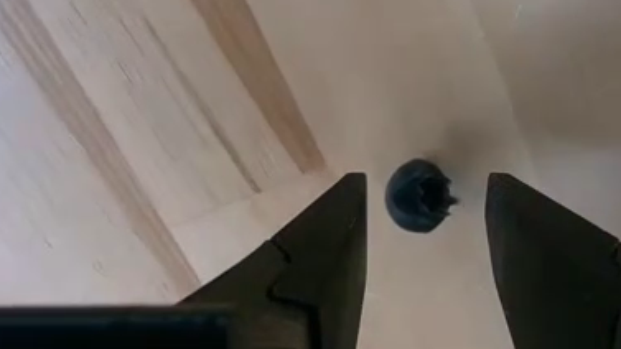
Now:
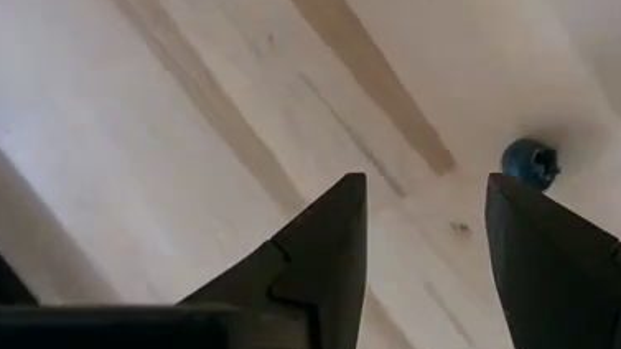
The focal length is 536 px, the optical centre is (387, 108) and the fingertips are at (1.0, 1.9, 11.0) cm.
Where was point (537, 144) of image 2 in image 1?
[431, 167]
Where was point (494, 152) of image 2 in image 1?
[370, 154]
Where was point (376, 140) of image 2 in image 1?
[232, 121]
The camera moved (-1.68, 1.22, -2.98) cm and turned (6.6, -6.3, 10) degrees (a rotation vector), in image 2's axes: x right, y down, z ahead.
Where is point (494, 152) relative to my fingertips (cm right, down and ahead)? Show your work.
In image 1: (370, 154)
Lens distortion: small
With the camera's turn undone = (370, 154) rotated by (-6.6, 6.3, -10) degrees = (443, 214)
Parallax in y = 214 - 152 = 62 px
Pixels from centre = 214 - 108 = 106 px
Depth = (focal length × move down - pixels from centre × move ahead) / parallax = (536 × 1.22 - 106 × (-2.98)) / 62 = (653.92 - (-315.88)) / 62 = 969.8 / 62 = 15.6 cm
Right of the camera = (x - centre x) × depth / focal length = (494 - 387) × 15.6 / 536 = 3.1 cm
Down from the camera = (y - centre y) × depth / focal length = (152 - 108) × 15.6 / 536 = 1.3 cm
Offset = (right, down, depth) - fingertips = (3.1, 1.3, 15.6) - (1.0, 1.9, 11.0) = (2.1, -0.6, 4.6) cm
Would closing now pinch that exact spot? no
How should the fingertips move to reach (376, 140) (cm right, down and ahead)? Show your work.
In image 1: (232, 121)
Lens distortion: small
With the camera's turn undone = (232, 121) rotated by (-6.6, 6.3, -10) degrees = (302, 203)
Parallax in x = 302 - 376 = -74 px
Pixels from centre = 302 - 387 = -85 px
Depth = (focal length × move right - pixels from centre × move ahead) / parallax = (536 × (-1.68) - (-85) × (-2.98)) / (-74) = (-900.48 - 253.3) / (-74) = -1153.78 / (-74) = 15.6 cm
Right of the camera = (x - centre x) × depth / focal length = (376 - 387) × 15.6 / 536 = -0.3 cm
Down from the camera = (y - centre y) × depth / focal length = (140 - 108) × 15.6 / 536 = 0.9 cm
Offset = (right, down, depth) - fingertips = (-0.3, 0.9, 15.6) - (1.0, 1.9, 11.0) = (-1.3, -1.0, 4.6) cm
Would closing now pinch that exact spot? no
